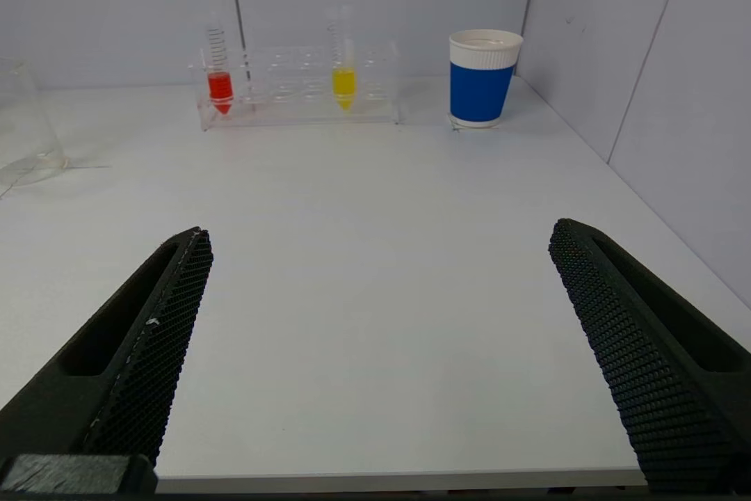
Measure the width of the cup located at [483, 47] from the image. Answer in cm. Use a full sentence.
The cup located at [483, 47] is approximately 6.3 centimeters in width.

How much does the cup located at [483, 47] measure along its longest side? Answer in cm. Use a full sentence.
Lengthwise, the cup located at [483, 47] comes in at around 11.0 centimeters.

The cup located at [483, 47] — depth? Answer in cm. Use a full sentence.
The cup located at [483, 47] lies at roughly 46.0 centimeters from the camera.

